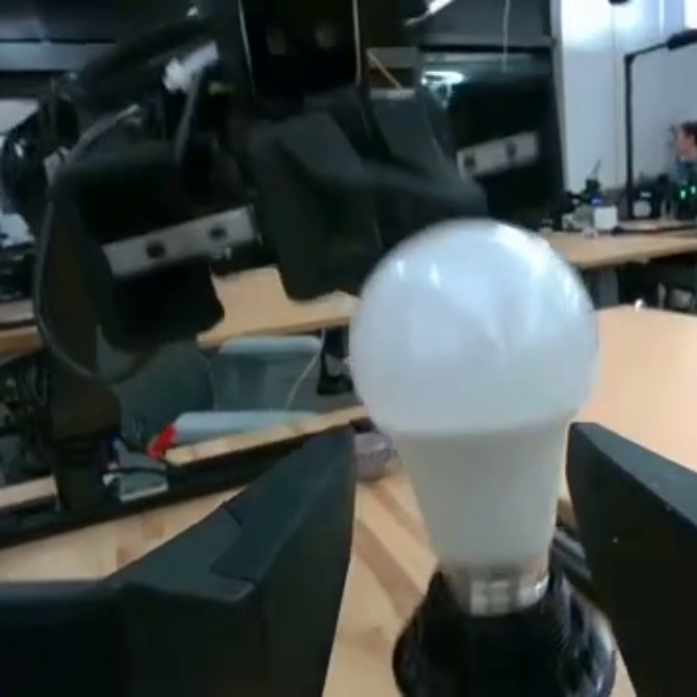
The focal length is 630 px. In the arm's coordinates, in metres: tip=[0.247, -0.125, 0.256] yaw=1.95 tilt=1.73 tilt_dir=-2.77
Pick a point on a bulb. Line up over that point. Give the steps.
Bulb: pixel (473, 349)
Spot straight below the gripper: below the picture
Gap right in the picture: about 0.001 m
Gap up in the picture: about 0.017 m
Picture right, in the arm's axes = (cos(yaw), sin(yaw)) = (cos(1.95), sin(1.95)) = (-0.370, 0.929)
Picture up, in the arm's axes = (-sin(yaw), cos(yaw)) = (-0.929, -0.370)
Move = gap right * picture right + gap up * picture up = 0.001 * (-0.370, 0.929) + 0.017 * (-0.929, -0.370) = (-0.016, -0.005) m
New position = tip + move = (0.247, -0.125) + (-0.016, -0.005) = (0.231, -0.130) m
Length of the move = sqrt((-0.016)^2 + (-0.005)^2) = 0.017 m
Lined up before the move (within 0.02 m)? 0.017 < 0.02, so yes
